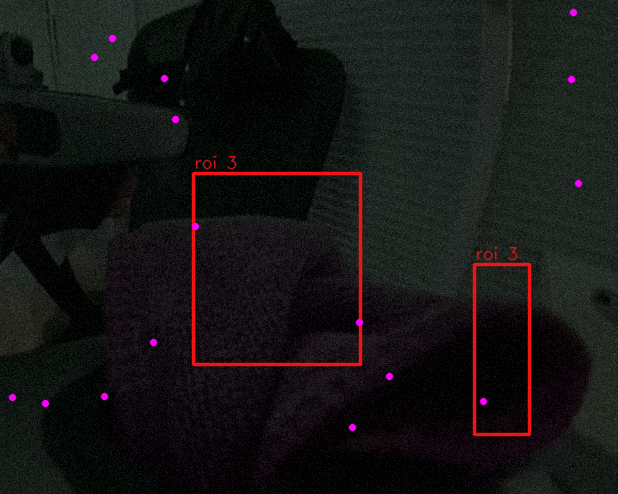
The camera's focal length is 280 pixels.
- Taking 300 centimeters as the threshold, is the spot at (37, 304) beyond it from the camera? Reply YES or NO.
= NO
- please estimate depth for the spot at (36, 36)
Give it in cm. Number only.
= 172.8
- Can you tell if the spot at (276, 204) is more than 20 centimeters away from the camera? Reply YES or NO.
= YES
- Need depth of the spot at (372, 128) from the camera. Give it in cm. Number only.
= 47.7
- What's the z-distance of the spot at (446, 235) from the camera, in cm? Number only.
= 49.0
